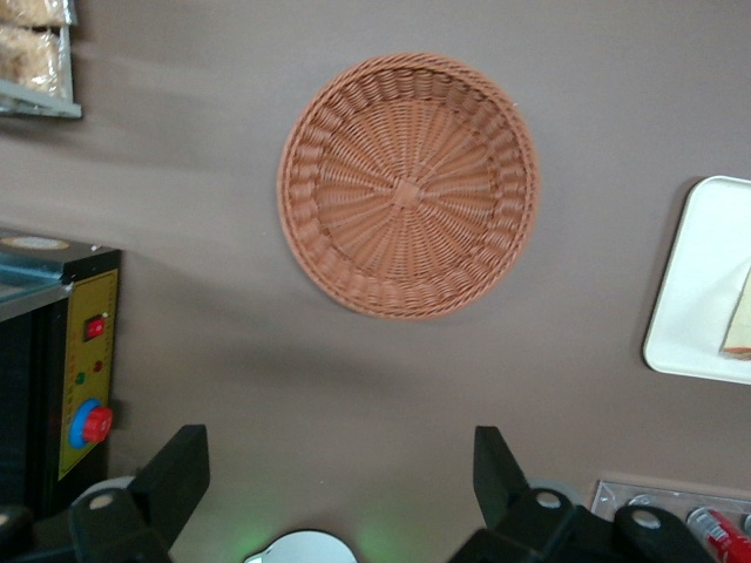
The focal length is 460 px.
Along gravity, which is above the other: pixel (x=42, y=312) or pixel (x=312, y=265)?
Pixel (x=42, y=312)
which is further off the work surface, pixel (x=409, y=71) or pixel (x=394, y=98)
Pixel (x=409, y=71)
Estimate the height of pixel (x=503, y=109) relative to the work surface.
~0.056m
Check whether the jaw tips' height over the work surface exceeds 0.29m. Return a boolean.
True
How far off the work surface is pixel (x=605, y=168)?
~0.000m
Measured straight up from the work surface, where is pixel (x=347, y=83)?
~0.051m
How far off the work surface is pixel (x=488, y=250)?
~0.029m
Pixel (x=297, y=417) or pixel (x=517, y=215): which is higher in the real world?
Pixel (x=517, y=215)
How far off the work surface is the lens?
~0.573m
